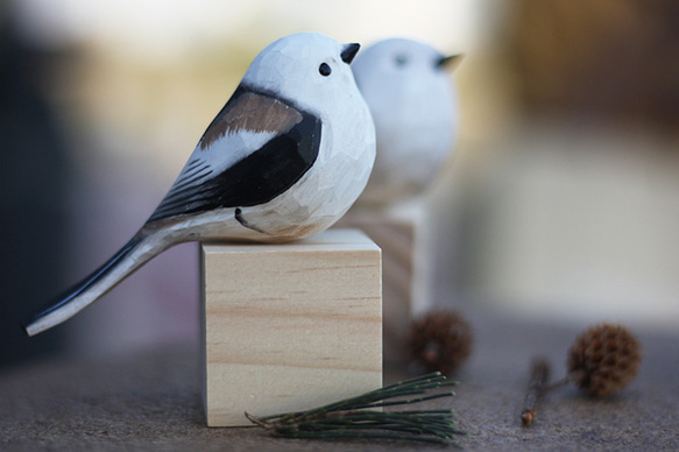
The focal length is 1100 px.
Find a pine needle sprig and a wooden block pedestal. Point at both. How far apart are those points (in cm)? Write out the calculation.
Pine needle sprig: at (374, 418), depth ~ 27.0 cm
Wooden block pedestal: at (289, 325), depth ~ 28.3 cm
Offset across the image ~ 3.0 cm
Depth offset = 28.3 - 27.0 = 1.3 cm
Distance = sqrt(offset across the image**2 + depth offset**2) = sqrt(3.0**2 + 1.3**2) = 3.3 cm
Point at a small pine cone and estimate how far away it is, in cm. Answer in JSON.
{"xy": [603, 359], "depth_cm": 31.4}
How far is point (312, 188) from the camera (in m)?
0.282
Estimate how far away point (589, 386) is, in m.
0.313
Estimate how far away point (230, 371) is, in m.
0.281
